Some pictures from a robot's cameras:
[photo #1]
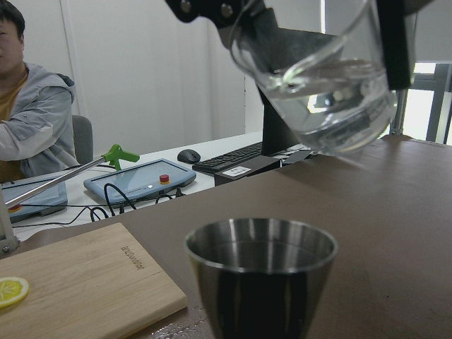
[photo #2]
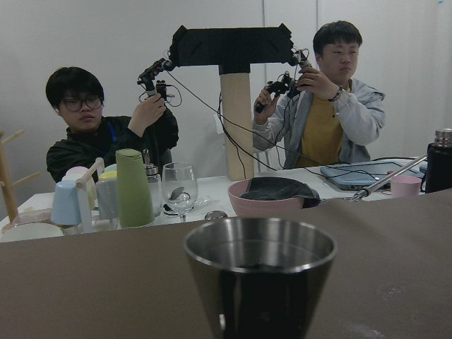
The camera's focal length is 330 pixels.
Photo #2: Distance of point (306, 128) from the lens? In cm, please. 158.6
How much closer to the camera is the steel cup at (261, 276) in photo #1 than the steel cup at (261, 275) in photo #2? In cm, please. 2.9
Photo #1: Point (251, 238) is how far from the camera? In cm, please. 12.1
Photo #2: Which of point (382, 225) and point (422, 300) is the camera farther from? point (382, 225)
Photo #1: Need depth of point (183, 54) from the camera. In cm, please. 272.5
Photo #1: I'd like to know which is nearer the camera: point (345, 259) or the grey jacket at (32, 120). point (345, 259)
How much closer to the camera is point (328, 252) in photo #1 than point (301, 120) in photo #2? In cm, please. 148.4
